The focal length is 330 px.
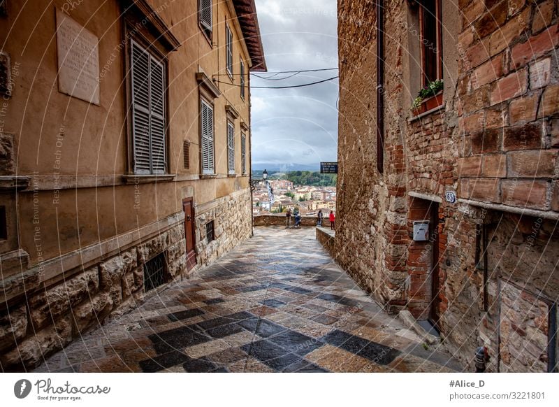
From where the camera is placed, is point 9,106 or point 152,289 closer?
point 9,106

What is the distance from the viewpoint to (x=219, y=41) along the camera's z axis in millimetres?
9469

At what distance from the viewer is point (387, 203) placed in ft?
16.6

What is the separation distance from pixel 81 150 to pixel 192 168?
365cm

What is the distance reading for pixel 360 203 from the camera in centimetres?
689

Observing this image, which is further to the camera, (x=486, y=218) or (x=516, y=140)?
(x=486, y=218)

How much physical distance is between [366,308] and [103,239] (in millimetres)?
3828

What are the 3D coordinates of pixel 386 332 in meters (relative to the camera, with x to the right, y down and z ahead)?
(1.32, 1.60, 4.07)

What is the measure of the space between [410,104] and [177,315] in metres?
4.32

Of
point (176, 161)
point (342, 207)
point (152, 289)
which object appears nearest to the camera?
point (152, 289)

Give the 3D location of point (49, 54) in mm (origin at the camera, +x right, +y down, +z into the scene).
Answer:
(-2124, -1370, 3018)

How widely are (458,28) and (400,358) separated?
11.0 feet

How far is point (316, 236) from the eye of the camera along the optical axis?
15938mm

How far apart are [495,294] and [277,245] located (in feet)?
34.0

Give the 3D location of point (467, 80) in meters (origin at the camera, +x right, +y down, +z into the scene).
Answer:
(1.50, -0.98, 2.61)

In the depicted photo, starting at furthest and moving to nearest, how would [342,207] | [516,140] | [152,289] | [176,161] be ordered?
[342,207] > [176,161] > [152,289] > [516,140]

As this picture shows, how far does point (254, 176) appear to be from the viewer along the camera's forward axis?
18562mm

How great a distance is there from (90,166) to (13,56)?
4.20 feet

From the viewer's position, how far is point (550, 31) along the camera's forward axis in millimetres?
1832

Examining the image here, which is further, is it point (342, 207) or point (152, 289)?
point (342, 207)

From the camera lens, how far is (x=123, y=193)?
4.38m

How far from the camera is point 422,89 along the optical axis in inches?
167

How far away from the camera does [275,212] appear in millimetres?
23500
